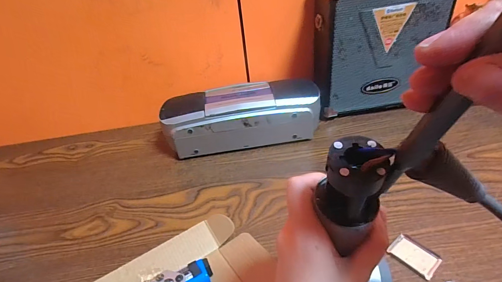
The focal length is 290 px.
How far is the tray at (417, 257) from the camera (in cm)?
35.1
